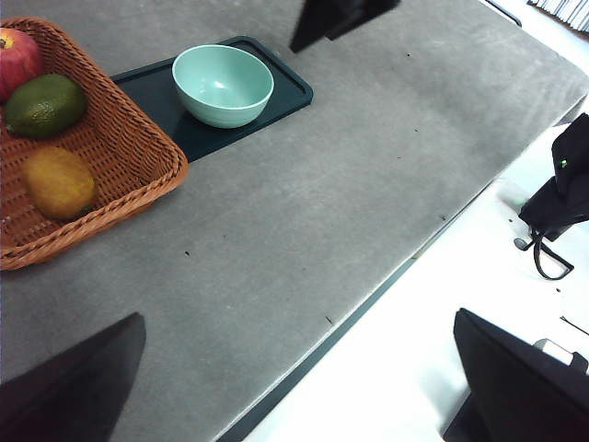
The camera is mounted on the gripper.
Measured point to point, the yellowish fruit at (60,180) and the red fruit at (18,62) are 15.1 cm apart.
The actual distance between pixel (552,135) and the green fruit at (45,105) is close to 74.2 cm.
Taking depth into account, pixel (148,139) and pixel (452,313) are 36.8 cm apart.
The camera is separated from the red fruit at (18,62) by 41.9 cm.
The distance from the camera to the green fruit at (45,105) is 41.6 cm.
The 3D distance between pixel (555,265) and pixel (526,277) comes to 5.2 cm.
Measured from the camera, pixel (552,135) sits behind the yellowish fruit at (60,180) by 34.1 cm.
